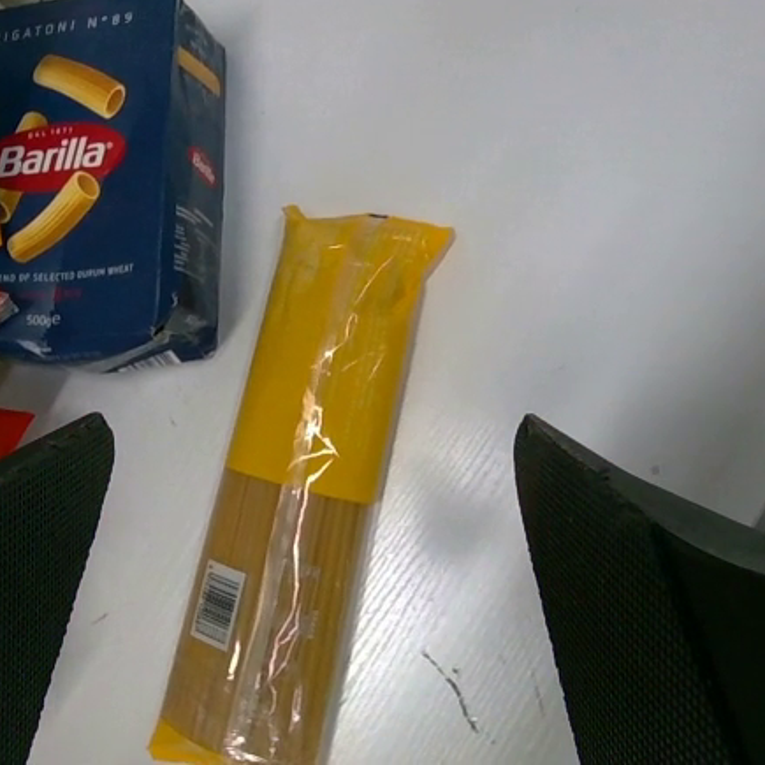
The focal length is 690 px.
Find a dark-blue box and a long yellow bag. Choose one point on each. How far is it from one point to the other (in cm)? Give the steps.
Dark-blue box: pixel (92, 95), depth ≈ 36.0 cm
Long yellow bag: pixel (268, 625), depth ≈ 33.0 cm
Difference in the image plane ≈ 28.2 cm
Depth difference = 36.0 - 33.0 = 3.0 cm
Total distance = √(difference in the image plane² + depth difference²) = √(28.2² + 3.0²) = 28.4 cm
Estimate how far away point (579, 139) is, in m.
0.359
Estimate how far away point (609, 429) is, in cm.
32.9
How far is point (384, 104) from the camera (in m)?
0.395
